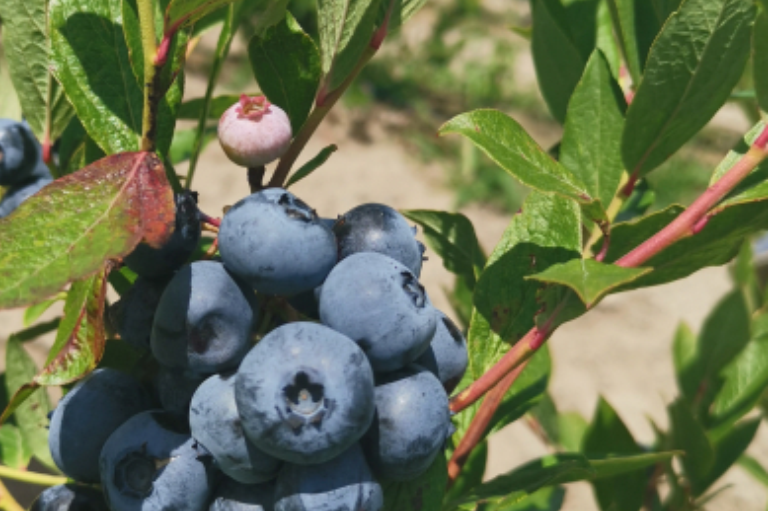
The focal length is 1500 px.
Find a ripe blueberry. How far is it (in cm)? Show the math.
Pixel: (305, 393)
Endpoints: (295, 460), (314, 324)
Span in pixels = √((314 - 295)² + (460 - 324)²) = 137 px
Actual span ≈ 1.8 cm
Distance from the camera = focal length · actual span / span in pixels = 1500 · 1.8 / 137 = 19.7 cm
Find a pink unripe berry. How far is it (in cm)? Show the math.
Pixel: (253, 131)
Endpoints: (218, 133), (291, 129)
Span in pixels = √((291 - 218)² + (133 - 129)²) = 73 px
Actual span ≈ 1.0 cm
Distance from the camera = focal length · actual span / span in pixels = 1500 · 1.0 / 73 = 20.5 cm
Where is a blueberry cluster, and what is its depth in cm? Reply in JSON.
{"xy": [249, 401], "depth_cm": 19.4}
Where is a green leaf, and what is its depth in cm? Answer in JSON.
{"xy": [62, 235], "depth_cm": 18.4}
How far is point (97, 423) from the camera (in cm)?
21.9
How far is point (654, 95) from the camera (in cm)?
21.7
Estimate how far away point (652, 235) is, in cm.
22.1
